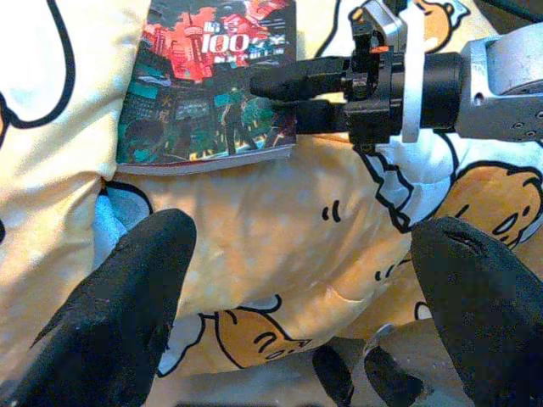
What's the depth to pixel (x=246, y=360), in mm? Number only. 485
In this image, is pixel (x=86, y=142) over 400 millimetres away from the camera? no
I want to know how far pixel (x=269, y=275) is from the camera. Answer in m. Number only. 0.34
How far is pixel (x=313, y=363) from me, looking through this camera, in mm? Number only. 750
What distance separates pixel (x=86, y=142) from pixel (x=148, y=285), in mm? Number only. 203
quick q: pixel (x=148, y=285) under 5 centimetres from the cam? no
